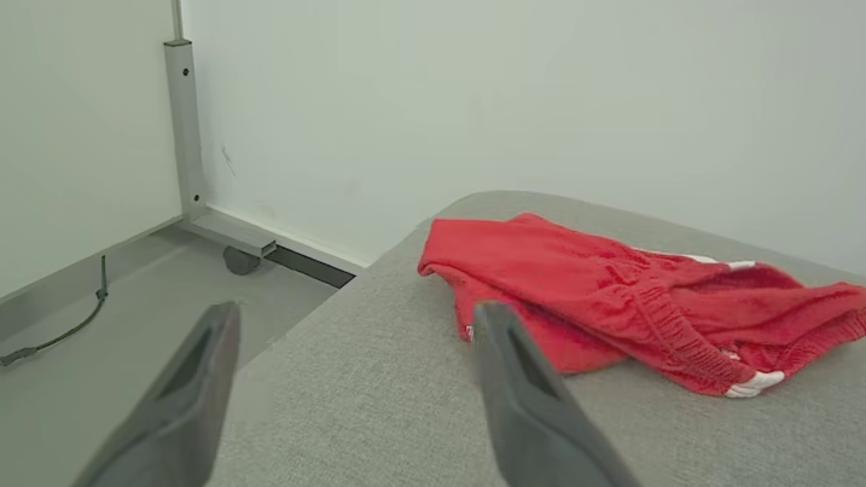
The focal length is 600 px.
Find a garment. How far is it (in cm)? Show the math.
Location: (641, 307)
Edges: (418, 266), (828, 353)
Size in the image = √((828 − 418)² + (353 − 266)²) = 419 px
Actual size ≈ 22.6 cm
Depth = focal length × actual size ÷ size in the image = 600 × 22.6 ÷ 419 = 32.4 cm
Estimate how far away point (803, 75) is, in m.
0.557
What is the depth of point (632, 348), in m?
0.304
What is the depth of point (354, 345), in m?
0.357
